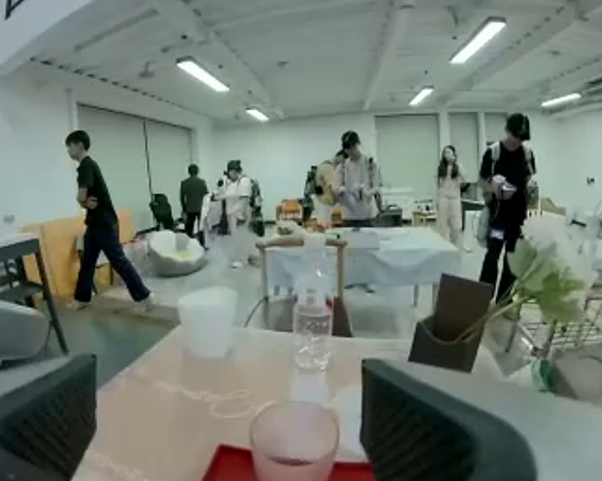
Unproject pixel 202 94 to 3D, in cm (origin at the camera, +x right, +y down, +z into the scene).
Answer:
(-152.8, -241.5, 402.7)

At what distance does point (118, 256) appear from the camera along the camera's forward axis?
6.336 ft

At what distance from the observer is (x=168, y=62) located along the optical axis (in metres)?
2.740

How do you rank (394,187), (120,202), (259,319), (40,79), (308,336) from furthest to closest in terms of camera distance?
1. (394,187)
2. (120,202)
3. (40,79)
4. (259,319)
5. (308,336)

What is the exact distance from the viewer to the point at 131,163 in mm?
3602

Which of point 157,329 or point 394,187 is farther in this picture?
point 394,187

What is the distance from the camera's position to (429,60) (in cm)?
367.3

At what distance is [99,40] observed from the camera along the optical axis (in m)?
1.877

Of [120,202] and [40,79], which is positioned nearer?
[40,79]

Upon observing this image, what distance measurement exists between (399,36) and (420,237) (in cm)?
225.1

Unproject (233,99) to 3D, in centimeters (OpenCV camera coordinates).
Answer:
(-111.7, -254.3, 458.4)

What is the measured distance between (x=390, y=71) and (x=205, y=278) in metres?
4.157

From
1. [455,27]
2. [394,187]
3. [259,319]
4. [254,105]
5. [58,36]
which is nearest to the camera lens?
[259,319]

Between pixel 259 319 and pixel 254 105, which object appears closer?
pixel 259 319

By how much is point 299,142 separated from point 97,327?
4722 millimetres

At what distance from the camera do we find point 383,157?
5.621 meters

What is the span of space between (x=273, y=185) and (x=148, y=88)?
2960 millimetres

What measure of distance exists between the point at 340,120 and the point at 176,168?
130.69 inches

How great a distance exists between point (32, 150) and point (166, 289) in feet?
7.278

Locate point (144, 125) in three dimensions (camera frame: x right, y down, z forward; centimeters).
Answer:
(-245.9, -186.8, 380.9)

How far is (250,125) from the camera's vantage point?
5.355m

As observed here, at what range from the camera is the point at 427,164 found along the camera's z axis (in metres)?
5.571

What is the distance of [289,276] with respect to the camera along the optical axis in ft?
6.578
